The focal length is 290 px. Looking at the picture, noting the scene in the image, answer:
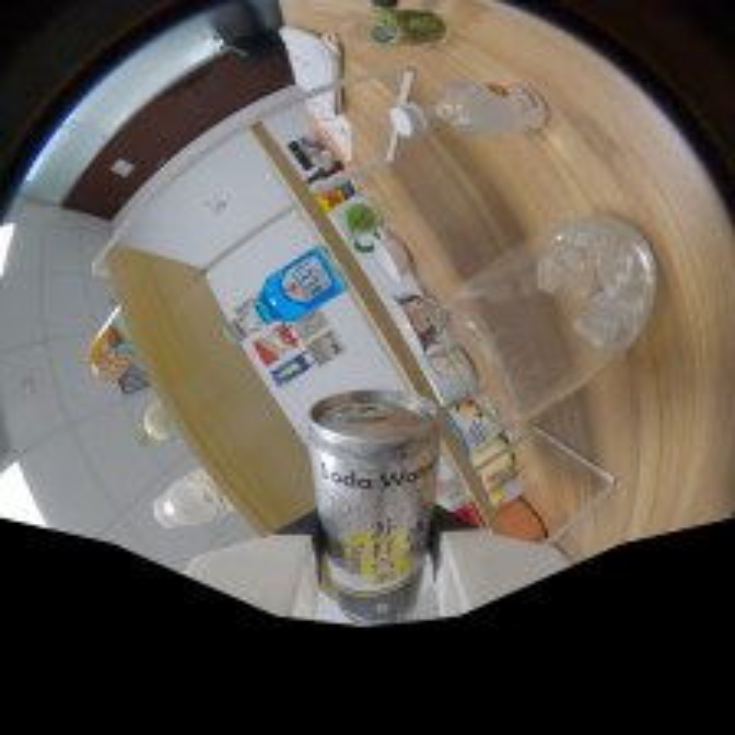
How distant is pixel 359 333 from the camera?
200.7 cm

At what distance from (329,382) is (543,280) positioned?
2.003 m

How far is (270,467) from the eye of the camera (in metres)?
0.269

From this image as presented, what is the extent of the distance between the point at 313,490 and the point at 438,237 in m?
0.385

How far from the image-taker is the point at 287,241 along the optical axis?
6.167ft

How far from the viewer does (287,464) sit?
305 millimetres

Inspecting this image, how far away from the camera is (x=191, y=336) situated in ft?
0.828

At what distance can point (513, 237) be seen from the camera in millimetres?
221

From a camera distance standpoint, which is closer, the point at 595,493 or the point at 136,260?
the point at 136,260

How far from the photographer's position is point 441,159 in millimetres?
234

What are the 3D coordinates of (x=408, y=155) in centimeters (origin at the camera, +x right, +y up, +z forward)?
(5.2, 27.1, 28.5)

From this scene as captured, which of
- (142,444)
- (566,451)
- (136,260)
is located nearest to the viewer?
(136,260)

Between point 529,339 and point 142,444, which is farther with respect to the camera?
point 142,444

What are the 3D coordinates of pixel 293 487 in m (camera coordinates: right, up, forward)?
(-0.081, -0.129, 0.287)

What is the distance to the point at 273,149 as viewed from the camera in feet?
0.494

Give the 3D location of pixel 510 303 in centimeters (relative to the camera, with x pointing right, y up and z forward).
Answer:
(4.8, 2.3, 8.7)

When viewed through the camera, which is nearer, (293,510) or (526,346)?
(526,346)

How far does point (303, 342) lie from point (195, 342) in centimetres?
177.8

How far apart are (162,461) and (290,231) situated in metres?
1.907

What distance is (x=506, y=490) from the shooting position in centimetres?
67.3

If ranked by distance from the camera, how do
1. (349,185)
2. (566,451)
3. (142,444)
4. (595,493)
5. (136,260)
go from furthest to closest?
(349,185) → (566,451) → (595,493) → (142,444) → (136,260)

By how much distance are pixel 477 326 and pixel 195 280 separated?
1.172 feet

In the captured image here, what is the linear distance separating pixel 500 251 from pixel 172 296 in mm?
347
